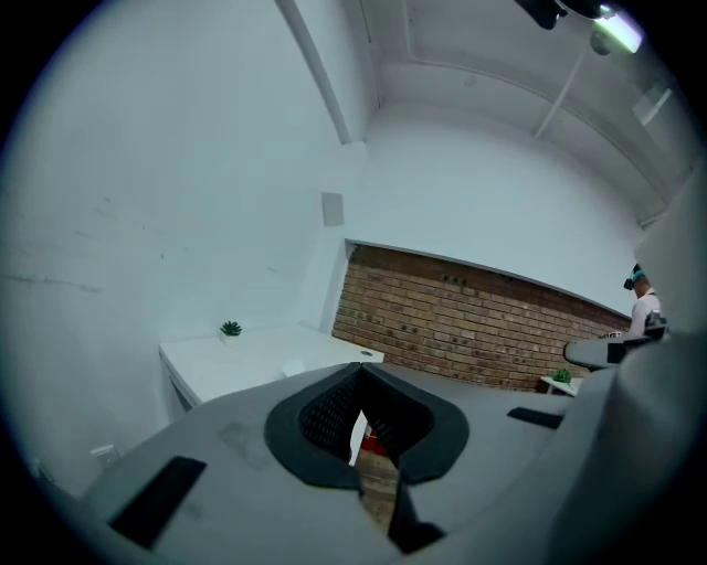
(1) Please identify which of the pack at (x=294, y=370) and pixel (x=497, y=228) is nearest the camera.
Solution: The pack at (x=294, y=370)
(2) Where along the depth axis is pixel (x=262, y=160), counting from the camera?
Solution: 51.9 cm
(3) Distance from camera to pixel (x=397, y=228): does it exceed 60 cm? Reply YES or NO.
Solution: YES
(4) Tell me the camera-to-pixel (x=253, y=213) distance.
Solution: 56.6 cm
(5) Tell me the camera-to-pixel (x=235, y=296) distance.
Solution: 56.8 cm
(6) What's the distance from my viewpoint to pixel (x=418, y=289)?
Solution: 110.5 cm
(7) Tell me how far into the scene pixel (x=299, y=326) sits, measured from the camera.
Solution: 101.2 cm
